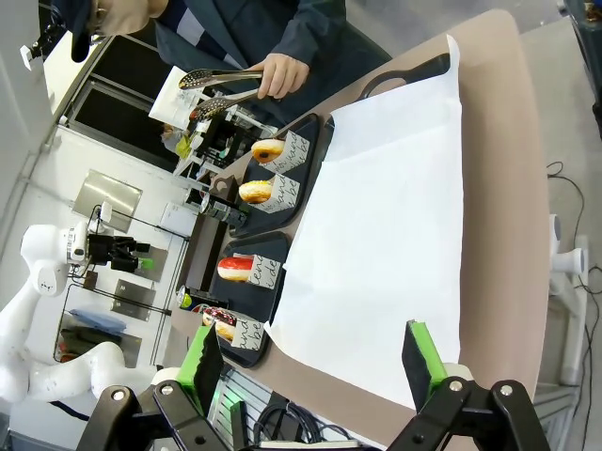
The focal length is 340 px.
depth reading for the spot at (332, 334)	40.8 centimeters
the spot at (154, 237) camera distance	411.6 centimeters
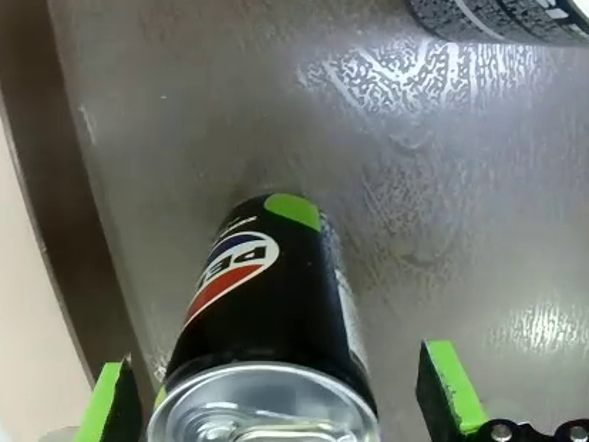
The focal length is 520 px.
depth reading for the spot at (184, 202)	21.0 centimeters
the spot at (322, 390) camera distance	9.9 centimeters
